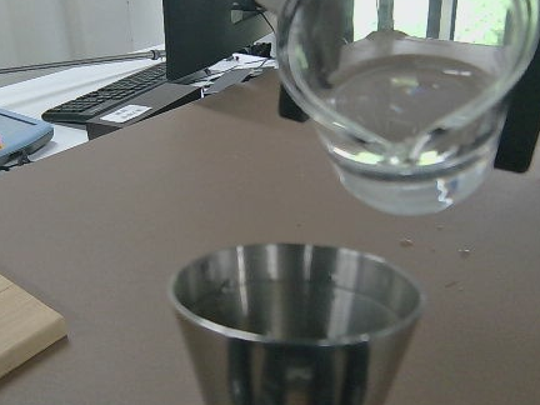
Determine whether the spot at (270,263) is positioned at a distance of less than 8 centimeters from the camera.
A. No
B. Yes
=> A
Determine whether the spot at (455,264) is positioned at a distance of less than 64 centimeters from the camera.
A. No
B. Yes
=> B
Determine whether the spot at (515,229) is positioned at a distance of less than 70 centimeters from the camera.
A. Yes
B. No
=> A
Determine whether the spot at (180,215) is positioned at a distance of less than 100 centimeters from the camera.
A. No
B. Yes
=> B
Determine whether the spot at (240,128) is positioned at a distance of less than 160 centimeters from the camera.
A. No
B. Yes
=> B
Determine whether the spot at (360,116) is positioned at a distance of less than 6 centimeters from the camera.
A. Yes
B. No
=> B
